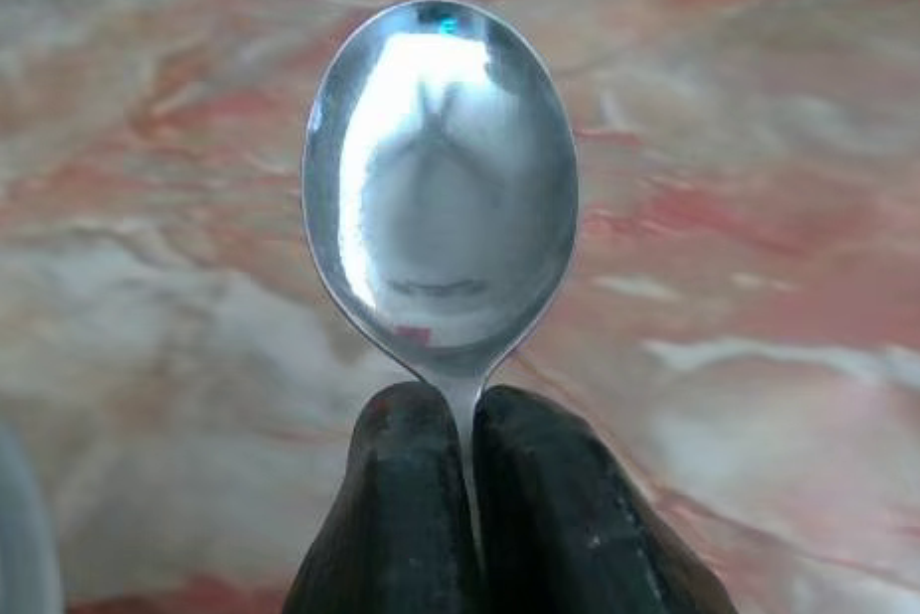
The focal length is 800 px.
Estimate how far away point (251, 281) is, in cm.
23.6
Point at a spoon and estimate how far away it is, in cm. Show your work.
Location: (438, 179)
Endpoints: (318, 270), (565, 270)
Size in the image = 565 - 318 = 247 px
Actual size: about 3.6 cm
Distance from the camera = focal length * actual size / size in the image = 800 * 3.6 / 247 = 11.7 cm
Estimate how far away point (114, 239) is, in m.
0.257
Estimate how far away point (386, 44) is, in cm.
11.9
